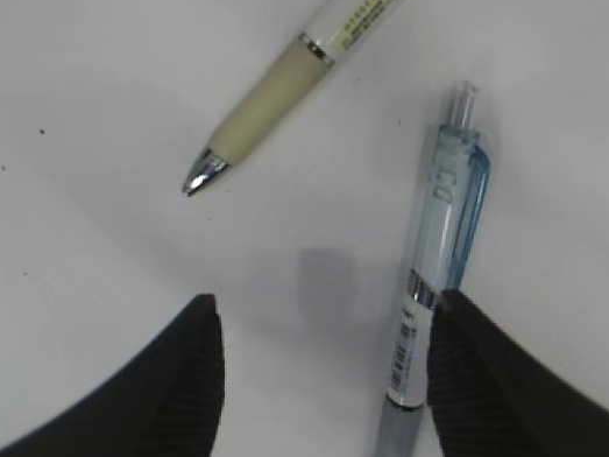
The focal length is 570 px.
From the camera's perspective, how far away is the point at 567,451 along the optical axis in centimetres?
6.6

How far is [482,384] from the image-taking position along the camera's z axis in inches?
3.45

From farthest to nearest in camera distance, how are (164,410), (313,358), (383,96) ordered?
(313,358) → (383,96) → (164,410)

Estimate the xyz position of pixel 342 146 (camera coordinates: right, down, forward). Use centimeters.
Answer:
(1.1, -2.3, 16.0)

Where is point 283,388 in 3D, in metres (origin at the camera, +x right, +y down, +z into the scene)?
(-0.007, 0.051, 0.188)

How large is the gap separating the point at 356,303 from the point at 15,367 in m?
0.115

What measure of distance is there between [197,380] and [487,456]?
4.8cm

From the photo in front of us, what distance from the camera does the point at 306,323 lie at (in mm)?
179

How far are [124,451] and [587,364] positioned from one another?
15.0 cm

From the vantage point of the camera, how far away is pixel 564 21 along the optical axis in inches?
5.64

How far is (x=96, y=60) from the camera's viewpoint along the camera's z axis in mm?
160

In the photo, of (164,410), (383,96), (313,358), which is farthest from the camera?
(313,358)

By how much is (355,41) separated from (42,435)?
112 millimetres

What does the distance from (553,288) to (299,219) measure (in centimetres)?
7.7

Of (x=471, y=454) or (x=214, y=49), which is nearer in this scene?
(x=471, y=454)

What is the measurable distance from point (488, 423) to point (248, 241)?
10.0cm

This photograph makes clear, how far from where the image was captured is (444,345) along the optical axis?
4.23 inches

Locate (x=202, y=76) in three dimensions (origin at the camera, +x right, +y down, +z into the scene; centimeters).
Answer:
(-2.8, -4.2, 15.8)

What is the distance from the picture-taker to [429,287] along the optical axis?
0.528 ft

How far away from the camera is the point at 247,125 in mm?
152

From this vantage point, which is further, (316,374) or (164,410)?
(316,374)

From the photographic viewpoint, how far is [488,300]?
17.1 cm

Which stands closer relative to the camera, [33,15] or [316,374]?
[33,15]
